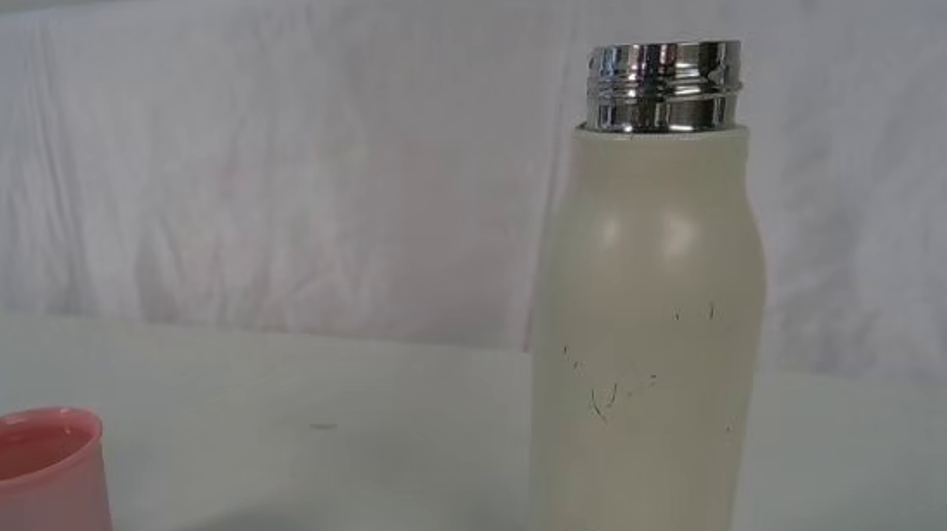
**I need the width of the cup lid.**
2.3 centimeters

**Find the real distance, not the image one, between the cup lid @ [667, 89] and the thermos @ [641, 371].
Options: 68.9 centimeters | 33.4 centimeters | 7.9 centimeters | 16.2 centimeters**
7.9 centimeters

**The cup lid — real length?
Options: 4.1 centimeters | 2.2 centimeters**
4.1 centimeters

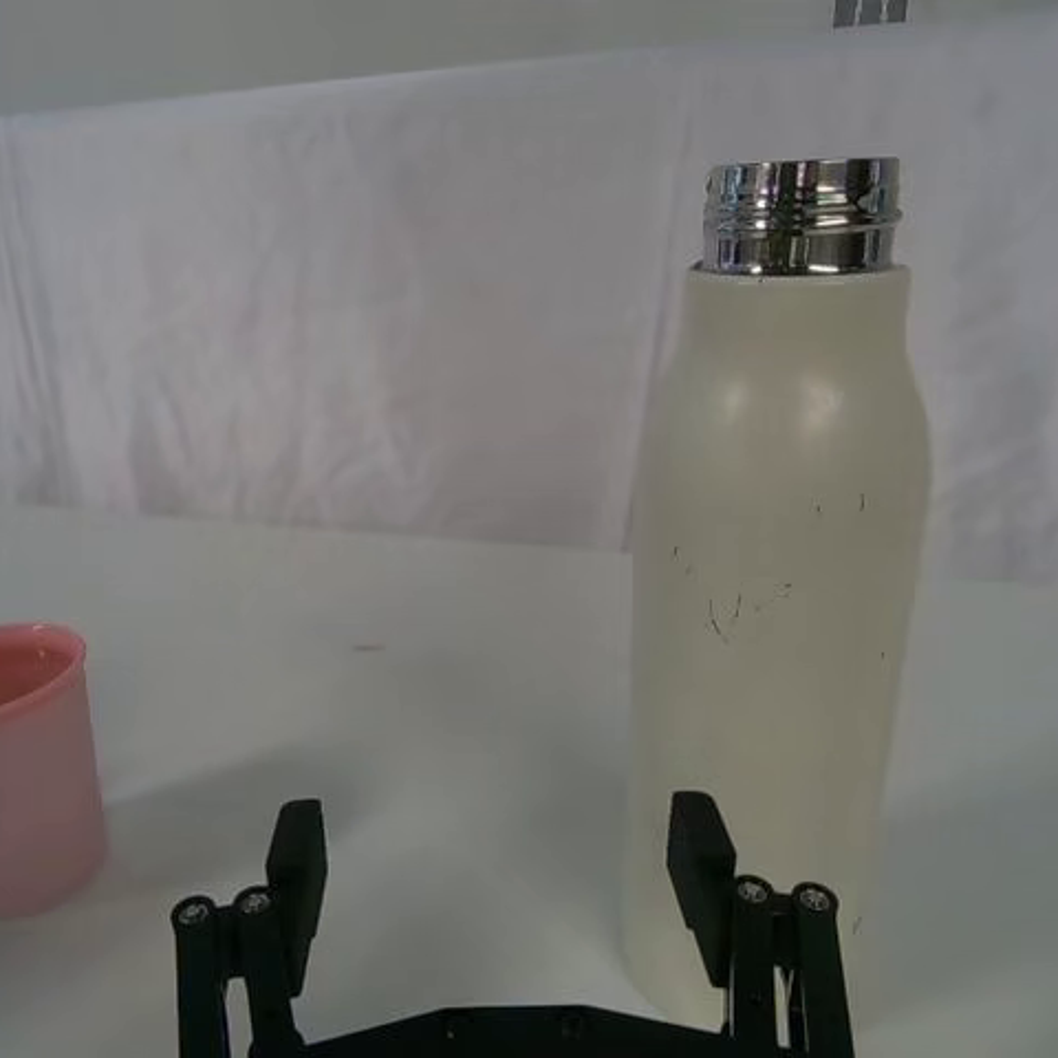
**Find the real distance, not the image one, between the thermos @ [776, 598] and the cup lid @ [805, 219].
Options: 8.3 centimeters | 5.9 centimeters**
8.3 centimeters

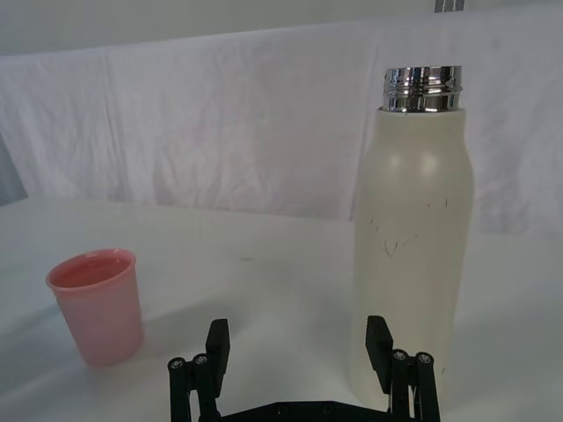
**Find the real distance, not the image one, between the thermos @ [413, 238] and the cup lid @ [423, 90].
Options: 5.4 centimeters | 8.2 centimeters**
8.2 centimeters

